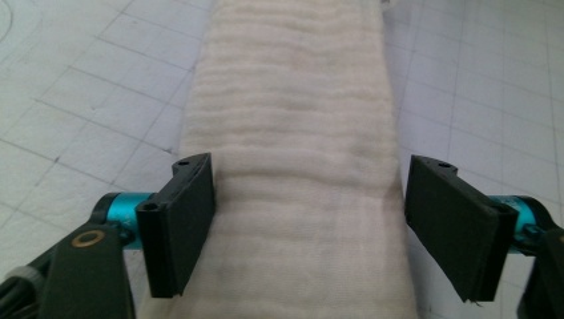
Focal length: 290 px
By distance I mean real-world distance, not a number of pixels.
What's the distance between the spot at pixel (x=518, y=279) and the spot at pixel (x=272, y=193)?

96 mm

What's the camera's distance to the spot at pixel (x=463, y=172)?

121 mm

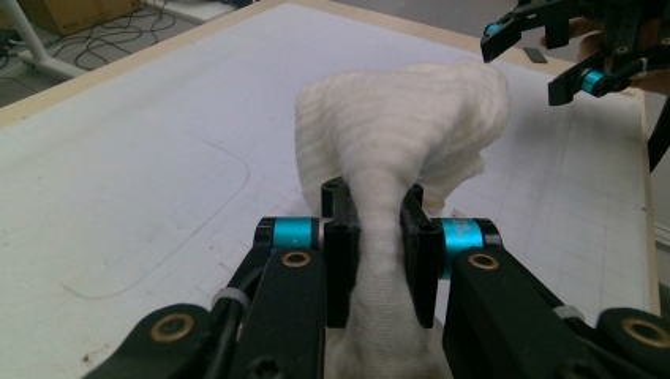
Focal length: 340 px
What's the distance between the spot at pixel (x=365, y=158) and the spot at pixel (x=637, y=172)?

329 mm

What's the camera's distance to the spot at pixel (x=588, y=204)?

271 mm

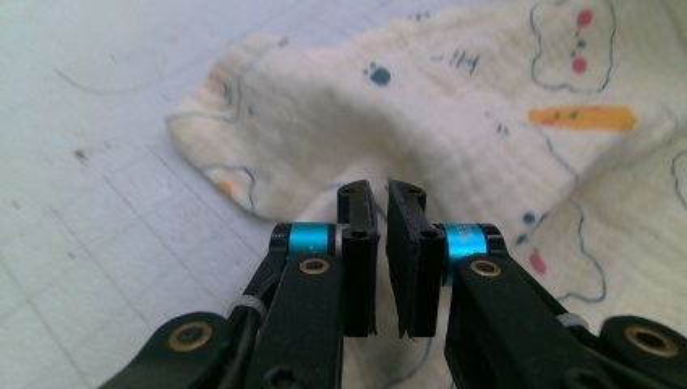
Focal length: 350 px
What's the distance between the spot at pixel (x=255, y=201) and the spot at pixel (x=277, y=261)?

49 mm

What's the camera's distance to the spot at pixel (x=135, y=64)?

167 mm

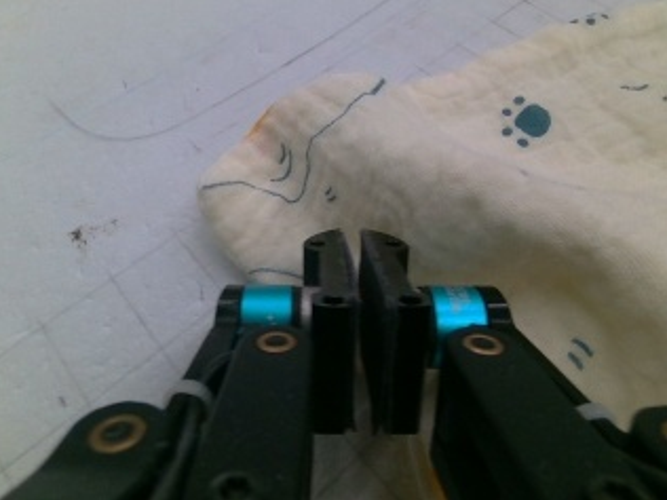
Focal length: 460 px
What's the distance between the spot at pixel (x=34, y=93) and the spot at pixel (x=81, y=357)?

95 mm

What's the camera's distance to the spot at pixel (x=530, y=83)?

158 mm

